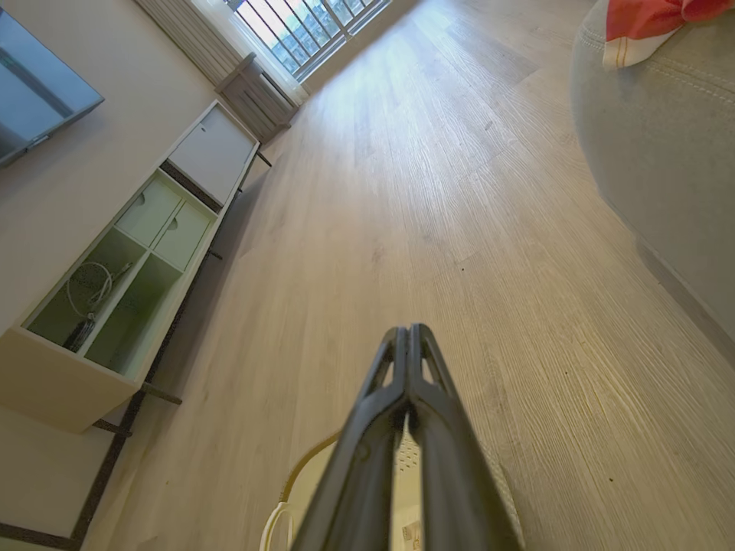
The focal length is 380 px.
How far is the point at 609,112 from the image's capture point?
0.32 metres

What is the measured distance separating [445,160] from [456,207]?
10.54 inches

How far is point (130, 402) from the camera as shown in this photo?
1597mm

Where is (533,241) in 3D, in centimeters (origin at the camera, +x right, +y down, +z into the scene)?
(32.2, -6.5, 71.3)

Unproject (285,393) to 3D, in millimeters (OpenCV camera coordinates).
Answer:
(-203, 296, 974)

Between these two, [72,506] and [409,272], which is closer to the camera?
[409,272]

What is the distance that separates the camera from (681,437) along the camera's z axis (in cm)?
38.7

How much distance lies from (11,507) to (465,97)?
6.336 ft

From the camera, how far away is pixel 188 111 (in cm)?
295.7

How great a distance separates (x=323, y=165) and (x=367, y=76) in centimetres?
106.5

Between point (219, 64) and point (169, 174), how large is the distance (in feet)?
6.57

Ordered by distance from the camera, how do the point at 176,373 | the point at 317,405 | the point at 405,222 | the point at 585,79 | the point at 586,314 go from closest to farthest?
the point at 585,79
the point at 586,314
the point at 317,405
the point at 405,222
the point at 176,373

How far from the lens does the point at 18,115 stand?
1763 mm

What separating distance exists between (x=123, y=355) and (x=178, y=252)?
0.44 metres

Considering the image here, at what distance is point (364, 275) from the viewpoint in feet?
3.50

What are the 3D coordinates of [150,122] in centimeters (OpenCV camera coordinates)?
(-138.5, -98.4, 255.8)

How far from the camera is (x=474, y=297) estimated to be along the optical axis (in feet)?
2.41

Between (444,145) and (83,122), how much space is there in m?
2.02

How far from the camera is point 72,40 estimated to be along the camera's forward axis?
241.3 cm

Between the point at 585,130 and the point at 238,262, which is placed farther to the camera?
the point at 238,262

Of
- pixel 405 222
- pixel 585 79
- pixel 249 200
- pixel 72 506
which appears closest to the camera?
pixel 585 79

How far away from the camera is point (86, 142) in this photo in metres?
2.08

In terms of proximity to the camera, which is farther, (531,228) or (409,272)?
(409,272)
